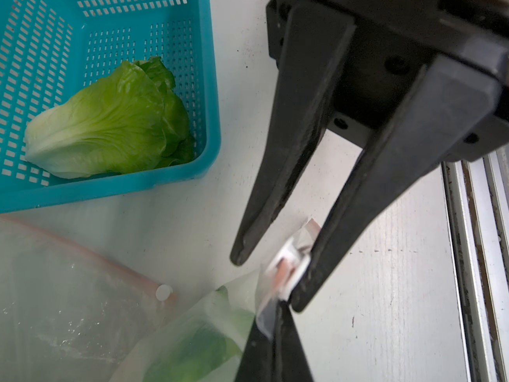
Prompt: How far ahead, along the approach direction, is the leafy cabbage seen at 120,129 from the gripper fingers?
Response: around 7.8 in

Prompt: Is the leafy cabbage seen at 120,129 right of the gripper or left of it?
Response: left

